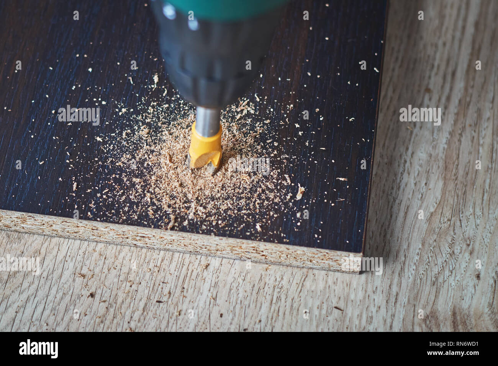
the drill bit located at column 205, row 140 z distance from camera	38.6 cm.
lens-to-spot at column 140, row 134 distance	42.3 cm.
range to the spot at column 187, row 277	41.8 cm.
the spot at column 408, row 183 depth value	44.9 cm.
camera range to the spot at column 308, row 241	39.6 cm.
